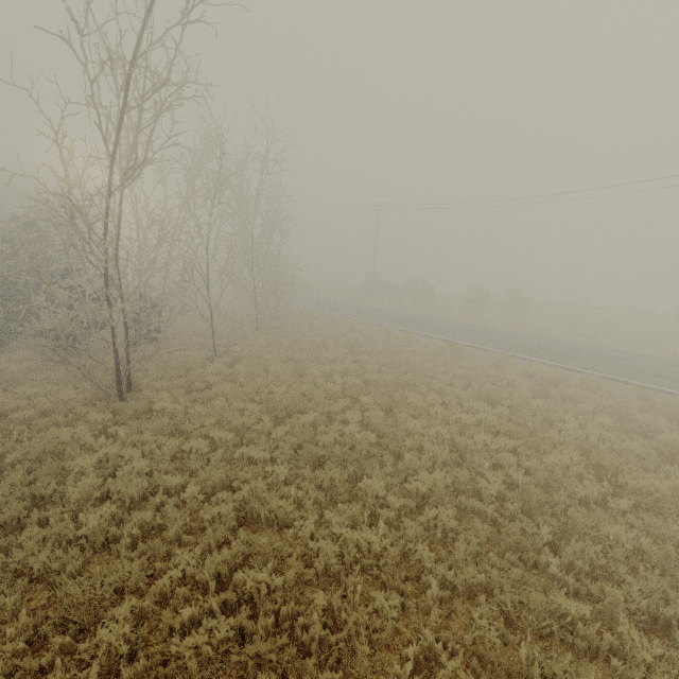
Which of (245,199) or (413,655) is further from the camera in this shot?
(245,199)

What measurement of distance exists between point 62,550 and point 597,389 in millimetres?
16931

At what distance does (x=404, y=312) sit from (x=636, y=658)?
1143 inches

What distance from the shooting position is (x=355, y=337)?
2092 cm

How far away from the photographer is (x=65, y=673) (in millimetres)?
3979

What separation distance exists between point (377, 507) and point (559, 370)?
12.3 meters

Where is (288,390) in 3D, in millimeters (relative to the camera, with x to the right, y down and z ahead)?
(-1879, 1879, 12398)

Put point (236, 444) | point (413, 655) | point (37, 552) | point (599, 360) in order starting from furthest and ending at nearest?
point (599, 360), point (236, 444), point (37, 552), point (413, 655)

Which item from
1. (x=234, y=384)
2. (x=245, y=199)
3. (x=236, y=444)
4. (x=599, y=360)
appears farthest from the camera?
(x=245, y=199)

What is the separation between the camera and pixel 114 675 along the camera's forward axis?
3.95 metres

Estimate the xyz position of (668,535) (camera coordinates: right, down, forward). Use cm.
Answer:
(584, 347, 602)

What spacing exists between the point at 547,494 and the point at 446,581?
3.49 m

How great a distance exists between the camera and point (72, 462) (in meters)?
7.66

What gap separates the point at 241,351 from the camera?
56.2 ft

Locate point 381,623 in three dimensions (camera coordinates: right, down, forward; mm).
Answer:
(582, 3945, 4719)

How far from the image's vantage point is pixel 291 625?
4543mm

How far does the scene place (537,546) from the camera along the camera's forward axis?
5.89m

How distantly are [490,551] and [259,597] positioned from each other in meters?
3.98

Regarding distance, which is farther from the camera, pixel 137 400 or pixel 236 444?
pixel 137 400

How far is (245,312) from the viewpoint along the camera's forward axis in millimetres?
29625
